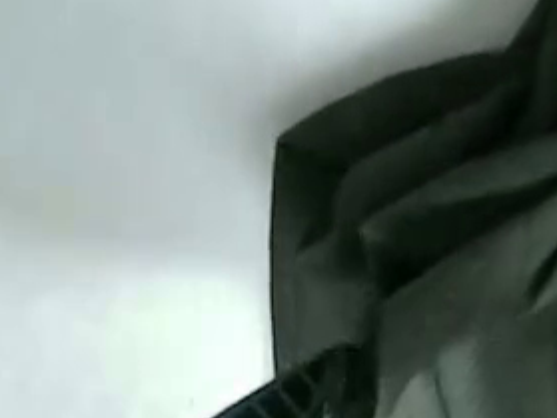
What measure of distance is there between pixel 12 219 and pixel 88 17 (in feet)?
0.113

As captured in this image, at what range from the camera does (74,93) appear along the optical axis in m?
0.138

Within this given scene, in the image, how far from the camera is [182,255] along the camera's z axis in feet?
0.482

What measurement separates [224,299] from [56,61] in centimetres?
4.4

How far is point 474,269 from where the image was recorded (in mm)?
130

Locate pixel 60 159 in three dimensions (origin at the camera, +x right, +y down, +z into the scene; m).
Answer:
(-0.033, -0.007, 0.142)

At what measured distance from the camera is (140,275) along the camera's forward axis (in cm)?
14.9

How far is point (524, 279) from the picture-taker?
131 millimetres

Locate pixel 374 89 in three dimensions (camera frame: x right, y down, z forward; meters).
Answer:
(0.014, -0.017, 0.131)

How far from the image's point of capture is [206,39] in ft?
0.438

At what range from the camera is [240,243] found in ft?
0.475

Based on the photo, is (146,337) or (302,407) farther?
(146,337)

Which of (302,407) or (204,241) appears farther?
(204,241)

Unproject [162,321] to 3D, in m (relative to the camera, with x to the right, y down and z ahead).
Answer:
(-0.019, 0.018, 0.151)

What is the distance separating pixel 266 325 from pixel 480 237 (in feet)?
0.132

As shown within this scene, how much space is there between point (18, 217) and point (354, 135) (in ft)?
0.179

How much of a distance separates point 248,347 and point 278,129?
38 mm

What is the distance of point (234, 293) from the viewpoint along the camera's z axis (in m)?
0.148

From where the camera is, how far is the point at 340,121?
0.432 ft
